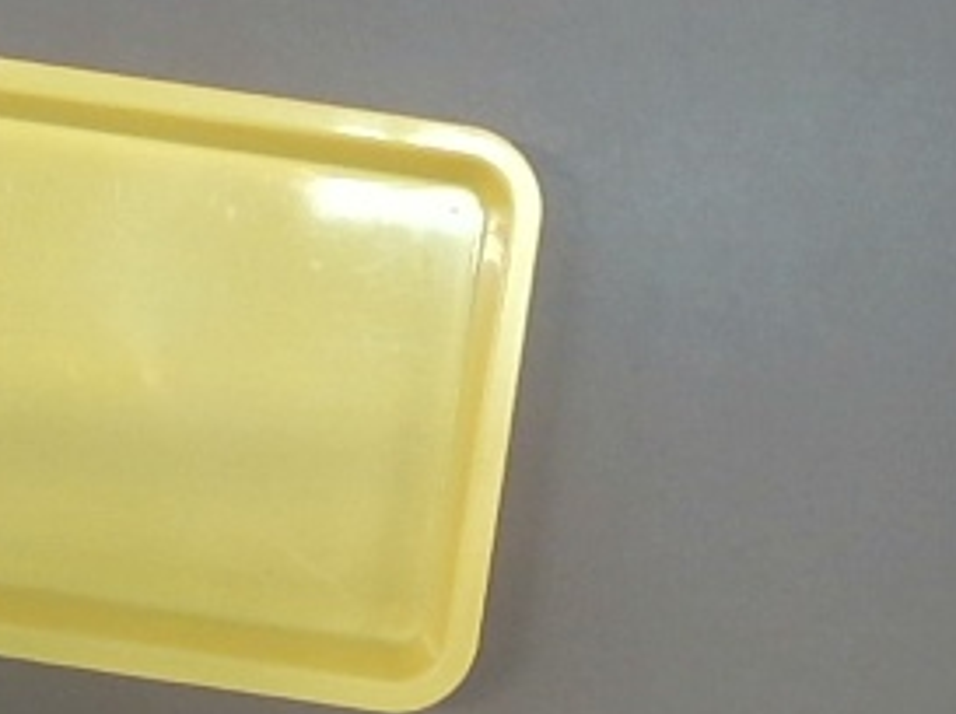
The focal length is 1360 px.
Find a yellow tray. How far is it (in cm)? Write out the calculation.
Pixel: (138, 390)
Edge pixels: (97, 665), (182, 84)
Size in the image = sqrt((182 - 97)^2 + (665 - 84)^2) = 587 px
Physical size: about 26.2 cm
Distance = focal length * physical size / size in the image = 1360 * 26.2 / 587 = 60.7 cm
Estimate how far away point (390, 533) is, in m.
0.630
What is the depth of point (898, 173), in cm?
62.2
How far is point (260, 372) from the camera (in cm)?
62.7
